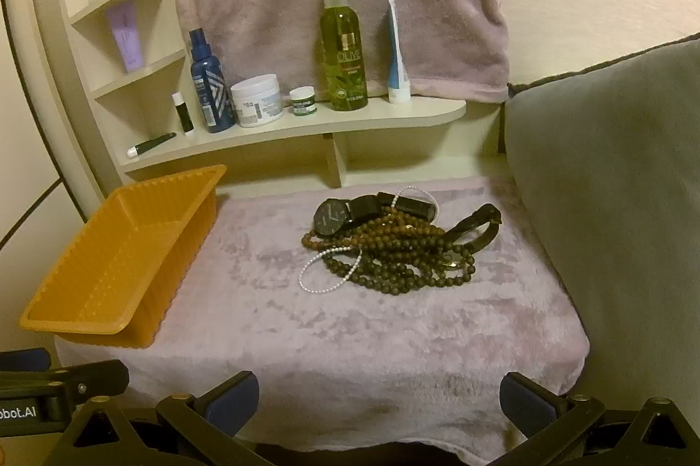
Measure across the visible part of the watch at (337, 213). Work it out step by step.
Actual span ≈ 7.7 cm
Opposite edges: (313, 224), (377, 197)
Apparent span = √((377 - 313)² + (224 - 197)²) = 69 px
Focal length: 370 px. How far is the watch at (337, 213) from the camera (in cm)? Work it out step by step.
Depth = focal length × actual span / apparent span = 370 × 7.7 / 69 = 41.3 cm
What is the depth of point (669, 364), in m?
0.212
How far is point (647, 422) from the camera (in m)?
0.062
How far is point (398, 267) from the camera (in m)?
0.347
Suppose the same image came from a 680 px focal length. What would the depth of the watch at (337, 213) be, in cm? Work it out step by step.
Depth = focal length × actual span / apparent span = 680 × 7.7 / 69 = 75.9 cm
